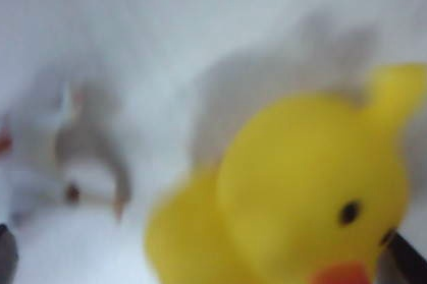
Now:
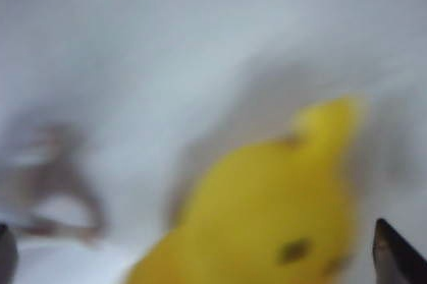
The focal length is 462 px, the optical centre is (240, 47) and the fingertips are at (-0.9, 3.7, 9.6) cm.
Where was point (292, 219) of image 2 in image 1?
[355, 177]
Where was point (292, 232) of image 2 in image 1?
[355, 190]
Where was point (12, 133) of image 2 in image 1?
[36, 89]
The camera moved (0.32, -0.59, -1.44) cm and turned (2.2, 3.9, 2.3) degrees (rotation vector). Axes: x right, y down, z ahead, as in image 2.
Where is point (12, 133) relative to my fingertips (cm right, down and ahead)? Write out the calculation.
In image 1: (36, 89)
Lens distortion: small
Without the rotation = (36, 89) rotated by (-2.2, -3.9, -2.3) degrees = (-2, 118)
Disparity in y = 118 - 133 = -15 px
Pixels from centre = 118 - 47 = 71 px
Depth = (focal length * move down - pixels from centre * move ahead) / disparity = (462 * (-0.59) - 71 * (-1.44)) / (-15) = (-272.58 - (-102.24)) / (-15) = -170.34 / (-15) = 11.4 cm
Right of the camera = (x - centre x) * depth / focal length = (12 - 240) * 11.4 / 462 = -5.6 cm
Down from the camera = (y - centre y) * depth / focal length = (133 - 47) * 11.4 / 462 = 2.1 cm
Offset = (right, down, depth) - fingertips = (-5.6, 2.1, 11.4) - (-0.9, 3.7, 9.6) = (-4.7, -1.6, 1.8) cm
If I closed now, would that point be between the fingertips? no
